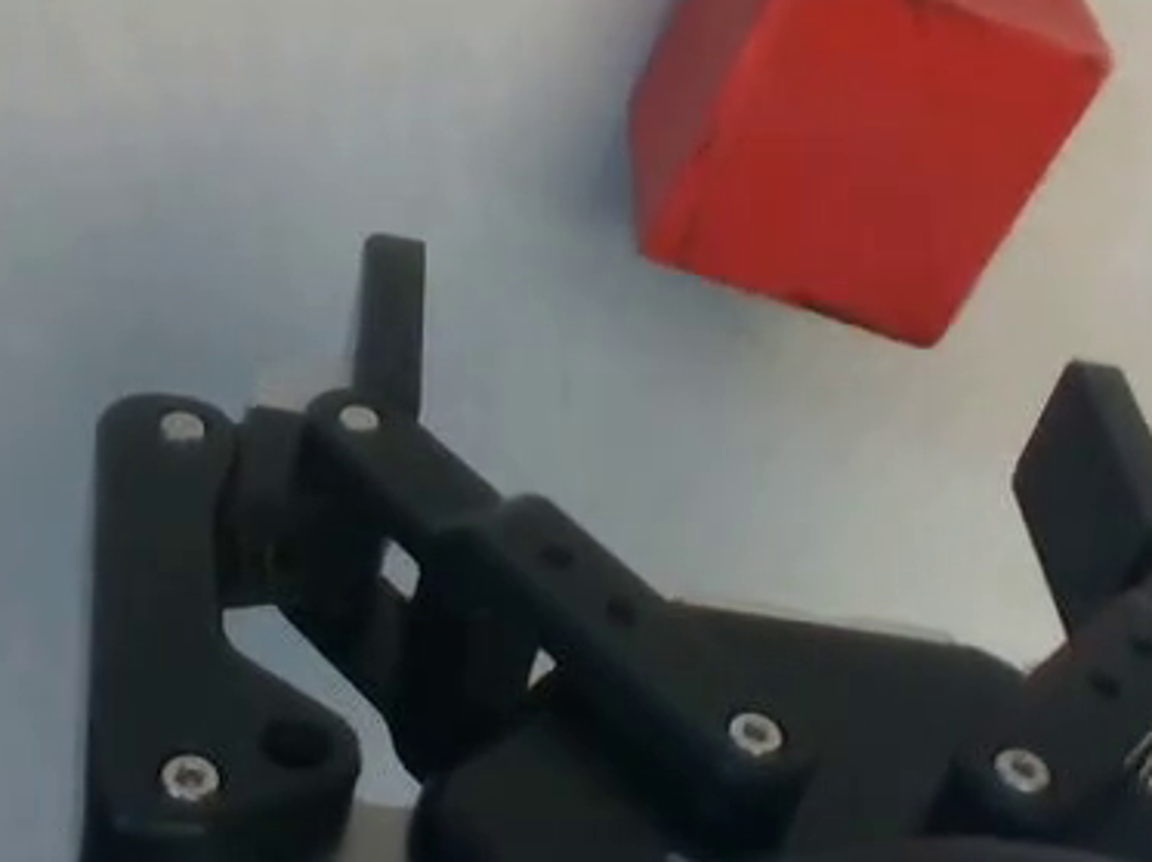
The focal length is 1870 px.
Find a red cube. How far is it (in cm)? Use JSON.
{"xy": [878, 63], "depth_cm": 25.2}
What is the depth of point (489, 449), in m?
0.354
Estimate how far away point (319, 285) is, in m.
0.332
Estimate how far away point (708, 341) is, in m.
0.339
